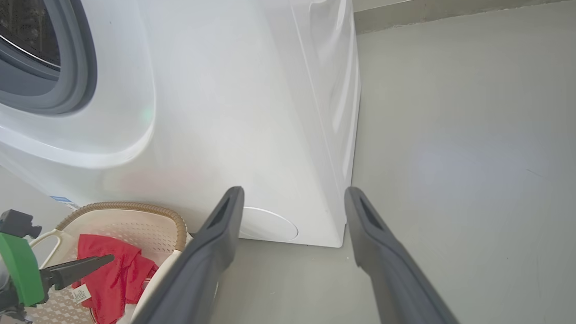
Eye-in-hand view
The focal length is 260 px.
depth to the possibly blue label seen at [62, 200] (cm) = 48
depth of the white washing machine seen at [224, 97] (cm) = 17
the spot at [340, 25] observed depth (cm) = 34
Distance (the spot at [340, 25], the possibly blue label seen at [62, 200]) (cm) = 59
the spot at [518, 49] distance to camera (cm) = 53
